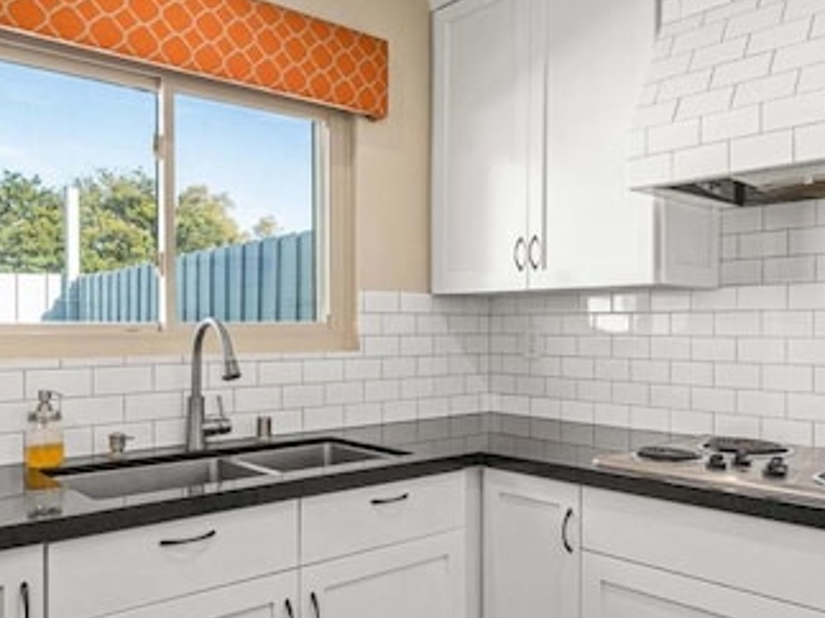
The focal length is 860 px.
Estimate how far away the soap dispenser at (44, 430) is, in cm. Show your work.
Opposite edges: (44, 389), (44, 470)
Physical size ≈ 19.9 cm
Size in pixels = 470 − 389 = 81 px
Depth = focal length × physical size ÷ size in pixels = 860 × 19.9 ÷ 81 = 211.3 cm
